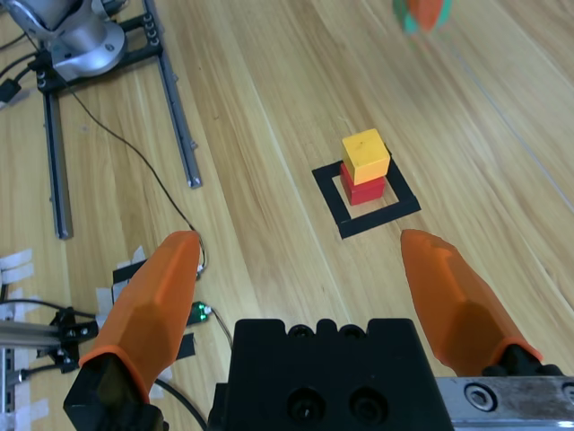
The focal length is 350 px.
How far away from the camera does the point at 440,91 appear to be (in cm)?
47.9

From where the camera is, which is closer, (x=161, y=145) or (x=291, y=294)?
(x=291, y=294)

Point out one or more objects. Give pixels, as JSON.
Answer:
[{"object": "black cable", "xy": [160, 181]}]

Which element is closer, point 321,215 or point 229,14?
point 321,215

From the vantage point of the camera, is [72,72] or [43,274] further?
[72,72]

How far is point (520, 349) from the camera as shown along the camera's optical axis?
0.286 feet

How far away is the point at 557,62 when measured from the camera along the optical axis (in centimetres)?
47.1

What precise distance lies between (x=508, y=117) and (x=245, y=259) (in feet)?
1.262

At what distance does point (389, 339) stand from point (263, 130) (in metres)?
0.446

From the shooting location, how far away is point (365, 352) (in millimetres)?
75

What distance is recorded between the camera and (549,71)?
0.467 meters

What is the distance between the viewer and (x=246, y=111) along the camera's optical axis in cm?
50.8

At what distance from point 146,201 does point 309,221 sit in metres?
0.223

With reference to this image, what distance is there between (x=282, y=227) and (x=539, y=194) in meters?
0.305

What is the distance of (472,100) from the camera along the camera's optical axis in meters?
0.467

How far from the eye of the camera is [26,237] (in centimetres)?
47.7

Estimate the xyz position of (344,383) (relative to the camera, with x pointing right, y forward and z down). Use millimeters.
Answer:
(11, 68, 31)

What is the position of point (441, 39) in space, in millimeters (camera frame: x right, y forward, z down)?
(227, 510, -268)
